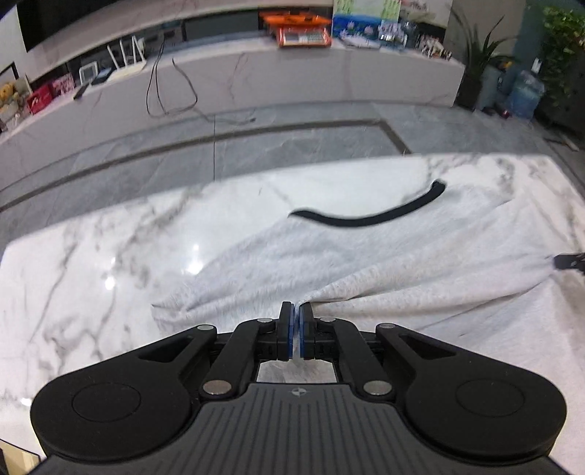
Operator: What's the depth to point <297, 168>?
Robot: 33 centimetres
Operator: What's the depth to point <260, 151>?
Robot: 99 centimetres
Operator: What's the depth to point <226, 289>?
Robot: 24 centimetres
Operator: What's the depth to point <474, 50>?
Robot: 107 centimetres
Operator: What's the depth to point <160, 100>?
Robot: 100 centimetres
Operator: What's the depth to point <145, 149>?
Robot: 101 centimetres
